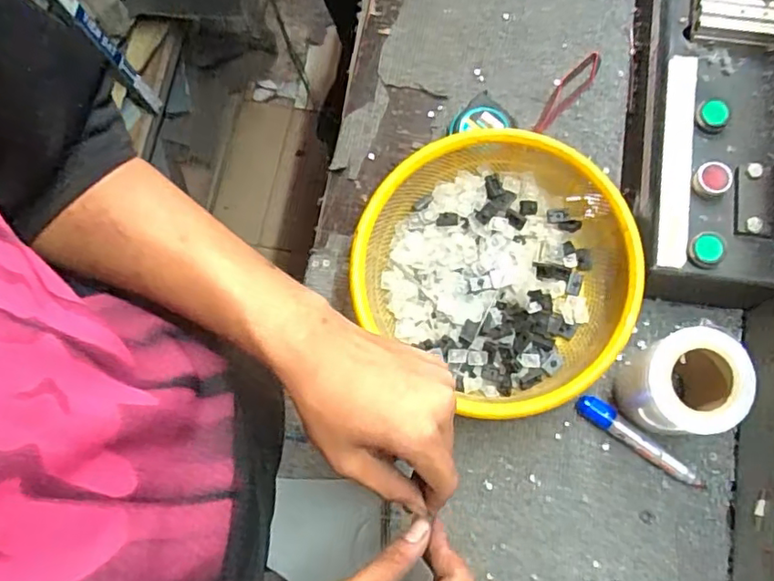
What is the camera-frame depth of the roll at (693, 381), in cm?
48.4
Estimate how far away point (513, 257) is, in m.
0.458
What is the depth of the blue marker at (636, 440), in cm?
51.8
